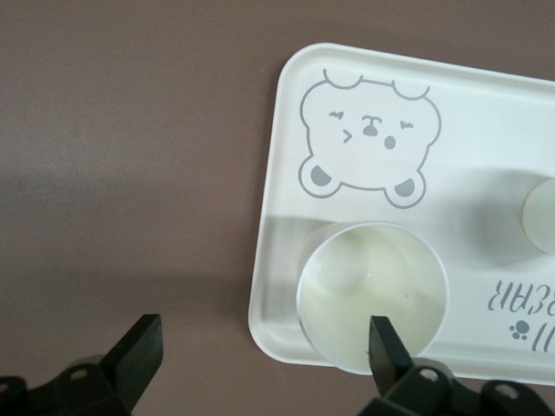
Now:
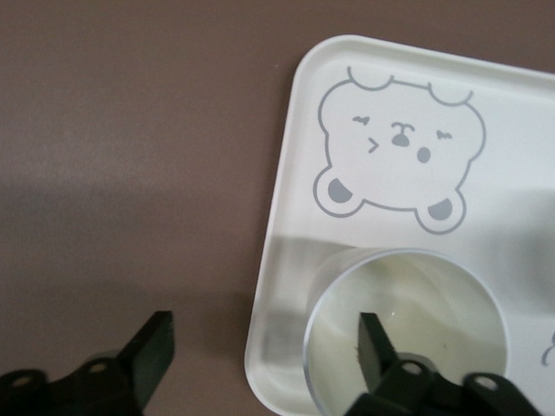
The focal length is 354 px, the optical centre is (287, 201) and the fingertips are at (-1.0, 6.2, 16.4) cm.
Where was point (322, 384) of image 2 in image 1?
[315, 332]
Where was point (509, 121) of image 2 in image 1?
[460, 111]
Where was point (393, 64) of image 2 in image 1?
[362, 66]
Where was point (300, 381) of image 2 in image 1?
[296, 334]
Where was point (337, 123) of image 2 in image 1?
[316, 118]
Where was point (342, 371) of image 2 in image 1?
[328, 321]
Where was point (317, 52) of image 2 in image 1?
[297, 57]
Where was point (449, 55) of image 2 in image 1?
[409, 58]
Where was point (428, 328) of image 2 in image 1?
[394, 282]
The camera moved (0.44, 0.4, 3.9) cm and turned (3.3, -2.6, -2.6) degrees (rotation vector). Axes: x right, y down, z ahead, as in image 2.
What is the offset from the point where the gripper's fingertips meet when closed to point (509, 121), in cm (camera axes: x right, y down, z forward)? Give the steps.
In image 1: (460, 111)
Lens distortion: small
Corrected for the turn = (460, 111) rotated by (-3.3, 2.6, 2.6) degrees = (482, 139)
Parallax in x = 482 - 509 = -27 px
Pixels from centre = 482 - 287 = 195 px
Depth = (focal length * move right - pixels from centre * move ahead) / parallax = (354 * 0.44 - 195 * 3.9) / (-27) = (155.76 - 760.5) / (-27) = -604.74 / (-27) = 22.4 cm
Right of the camera ~ 14.2 cm
Down from the camera ~ -5.2 cm
From the fingertips = (right, down, depth) - fingertips = (14.2, -5.2, 22.4) - (-1.0, 6.2, 16.4) = (15.2, -11.4, 6.0) cm
If I closed now, would that point be between the fingertips? no
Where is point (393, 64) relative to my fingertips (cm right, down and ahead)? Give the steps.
In image 1: (362, 66)
Lens distortion: small
Corrected for the turn = (362, 66) rotated by (-3.3, 2.6, 2.6) degrees = (383, 91)
Parallax in y = 91 - 64 = 27 px
Pixels from centre = 91 - 201 = -110 px
Depth = (focal length * move down - pixels from centre * move ahead) / parallax = (354 * 0.4 - (-110) * 3.9) / 27 = (141.6 - (-429)) / 27 = 570.6 / 27 = 21.1 cm
Right of the camera ~ 6.4 cm
Down from the camera ~ -8.3 cm
From the fingertips = (right, down, depth) - fingertips = (6.4, -8.3, 21.1) - (-1.0, 6.2, 16.4) = (7.4, -14.5, 4.7) cm
If I closed now, would that point be between the fingertips? no
